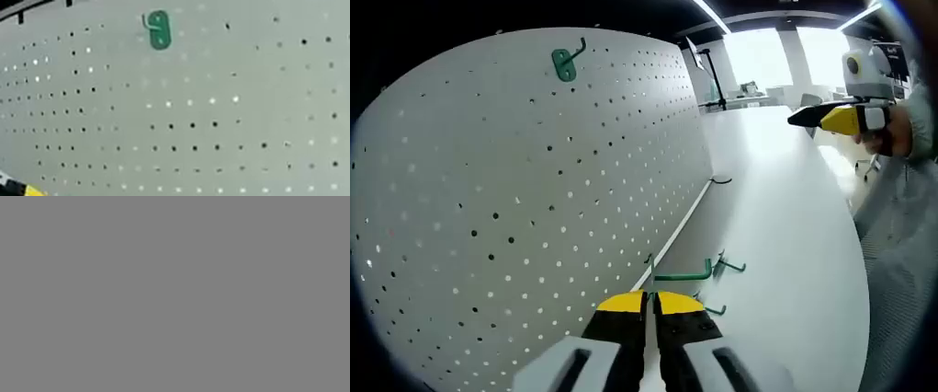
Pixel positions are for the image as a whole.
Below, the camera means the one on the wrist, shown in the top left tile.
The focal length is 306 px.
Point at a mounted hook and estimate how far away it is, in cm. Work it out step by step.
Pixel: (157, 32)
Opposite edges: (152, 10), (165, 47)
Span in pixels = sqrt((165 - 152)^2 + (47 - 10)^2) = 39 px
Actual span: about 4.5 cm
Distance = focal length * actual span / span in pixels = 306 * 4.5 / 39 = 35.3 cm
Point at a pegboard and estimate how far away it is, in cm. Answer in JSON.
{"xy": [265, 131], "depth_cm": 30.5}
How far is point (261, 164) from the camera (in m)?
0.311
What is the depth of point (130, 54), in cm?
35.6
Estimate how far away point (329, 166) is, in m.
0.282
